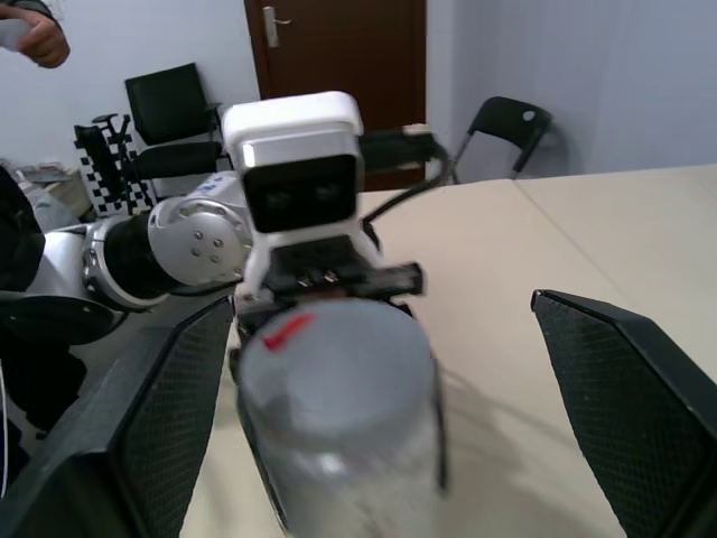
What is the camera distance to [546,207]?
0.577 meters

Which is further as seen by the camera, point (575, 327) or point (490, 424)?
point (490, 424)

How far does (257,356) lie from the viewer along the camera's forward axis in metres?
0.114

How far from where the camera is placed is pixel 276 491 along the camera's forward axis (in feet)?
0.378

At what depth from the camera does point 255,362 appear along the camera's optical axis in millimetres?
113

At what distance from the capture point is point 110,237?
29.1cm

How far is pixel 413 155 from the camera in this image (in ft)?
0.590

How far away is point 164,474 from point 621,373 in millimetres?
74

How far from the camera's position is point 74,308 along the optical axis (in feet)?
0.954

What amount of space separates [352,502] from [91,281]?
0.262m

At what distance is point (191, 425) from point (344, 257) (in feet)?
0.361

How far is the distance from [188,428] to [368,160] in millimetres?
132

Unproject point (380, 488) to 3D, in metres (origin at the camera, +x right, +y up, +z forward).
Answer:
(0.007, -0.050, 0.101)

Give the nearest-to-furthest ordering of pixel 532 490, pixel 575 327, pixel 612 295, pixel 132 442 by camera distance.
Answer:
pixel 132 442 → pixel 575 327 → pixel 532 490 → pixel 612 295

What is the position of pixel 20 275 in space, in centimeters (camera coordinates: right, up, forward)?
(-20.8, -0.3, 27.3)

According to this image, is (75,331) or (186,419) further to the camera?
(75,331)

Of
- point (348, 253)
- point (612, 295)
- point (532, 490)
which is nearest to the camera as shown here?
point (348, 253)

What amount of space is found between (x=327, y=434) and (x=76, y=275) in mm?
268

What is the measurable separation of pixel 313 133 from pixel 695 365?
4.73 inches

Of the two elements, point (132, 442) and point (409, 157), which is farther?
point (409, 157)

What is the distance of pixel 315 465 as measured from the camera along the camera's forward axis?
97 millimetres

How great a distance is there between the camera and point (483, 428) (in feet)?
0.969

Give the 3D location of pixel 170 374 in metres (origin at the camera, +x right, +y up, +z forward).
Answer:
(-0.028, -0.016, 0.068)
